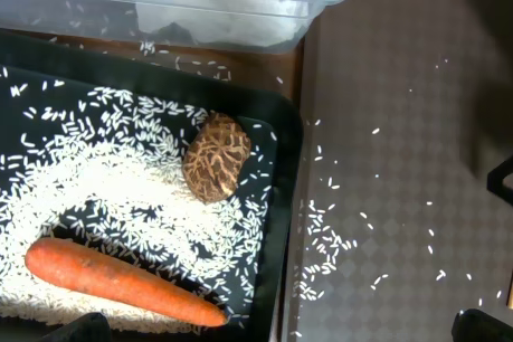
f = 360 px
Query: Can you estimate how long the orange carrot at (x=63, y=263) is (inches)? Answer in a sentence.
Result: Measured end to end, the orange carrot at (x=63, y=263) is approximately 5.3 in.
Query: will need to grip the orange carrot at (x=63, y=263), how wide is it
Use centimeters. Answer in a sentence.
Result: To grasp the orange carrot at (x=63, y=263), the gripper must open about 2.4 cm.
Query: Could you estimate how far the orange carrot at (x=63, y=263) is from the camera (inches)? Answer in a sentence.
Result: From the viewpoint of this photo, the orange carrot at (x=63, y=263) is 9.0 in away.
